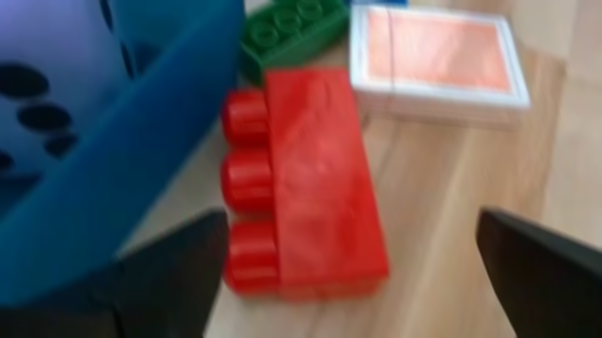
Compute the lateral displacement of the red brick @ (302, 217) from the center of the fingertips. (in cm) 1.8 left
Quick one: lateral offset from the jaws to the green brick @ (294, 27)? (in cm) 2.6 left
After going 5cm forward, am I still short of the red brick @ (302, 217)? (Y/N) N.
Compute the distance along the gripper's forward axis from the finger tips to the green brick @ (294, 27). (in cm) 12.1
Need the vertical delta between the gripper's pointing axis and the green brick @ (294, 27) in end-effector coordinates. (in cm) 5.1 up
